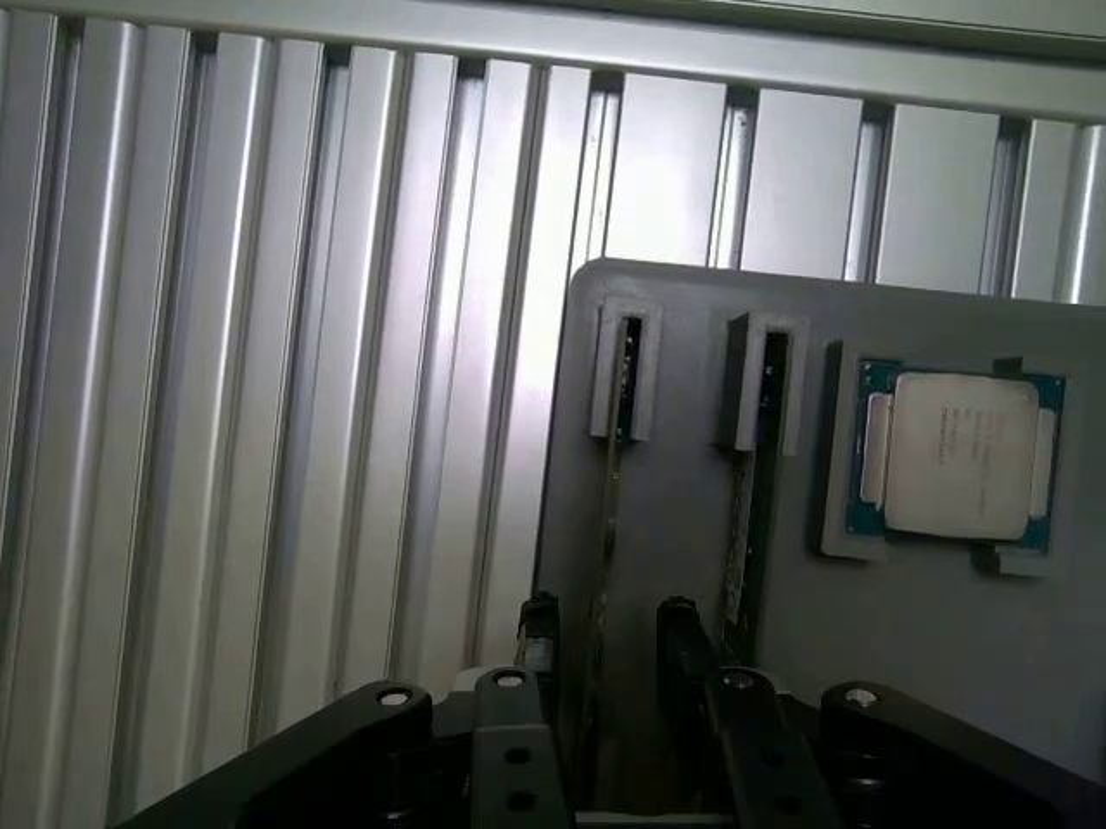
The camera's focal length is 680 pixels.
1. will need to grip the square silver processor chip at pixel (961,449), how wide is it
3.7 centimetres
